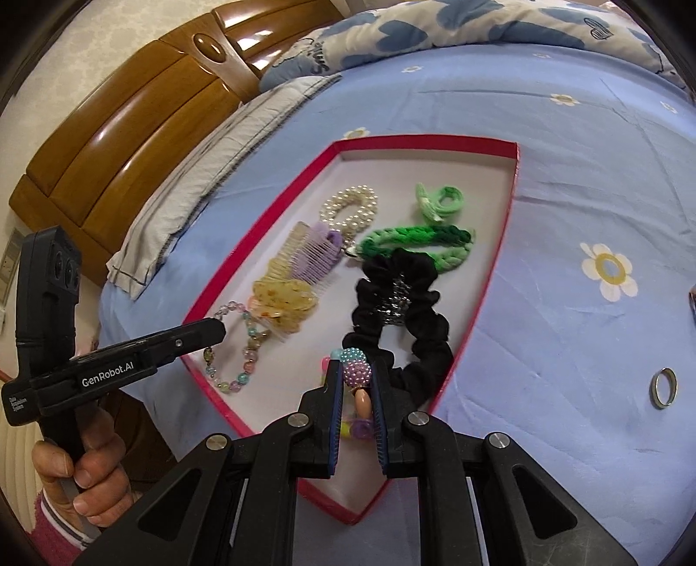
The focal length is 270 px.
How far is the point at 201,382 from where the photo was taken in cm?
16.3

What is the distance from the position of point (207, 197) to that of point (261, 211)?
0.23 metres

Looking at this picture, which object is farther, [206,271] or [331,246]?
[206,271]

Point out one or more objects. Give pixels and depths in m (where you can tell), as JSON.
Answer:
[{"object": "chunky bead bracelet", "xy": [357, 370]}, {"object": "ring", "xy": [664, 387]}, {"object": "black scrunchie", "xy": [413, 304], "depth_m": 0.137}, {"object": "bed", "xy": [565, 196], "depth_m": 0.154}]

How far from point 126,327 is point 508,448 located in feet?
1.70

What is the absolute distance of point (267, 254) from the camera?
254 millimetres

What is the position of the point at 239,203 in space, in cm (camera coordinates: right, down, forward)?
(-17.5, -14.6, 36.4)

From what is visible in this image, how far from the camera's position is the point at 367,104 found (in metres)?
0.38

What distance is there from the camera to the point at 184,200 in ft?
1.37

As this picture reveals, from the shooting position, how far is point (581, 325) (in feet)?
0.36

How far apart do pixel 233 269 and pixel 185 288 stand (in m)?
0.12

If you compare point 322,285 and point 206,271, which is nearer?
point 322,285

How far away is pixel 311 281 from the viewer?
0.671 ft

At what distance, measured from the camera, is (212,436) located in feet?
0.21

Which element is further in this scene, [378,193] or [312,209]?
[312,209]

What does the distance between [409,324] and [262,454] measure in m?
0.10

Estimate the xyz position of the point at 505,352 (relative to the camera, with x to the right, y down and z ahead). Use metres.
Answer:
(0.081, 0.029, 0.125)

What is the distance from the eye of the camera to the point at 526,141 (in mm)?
197
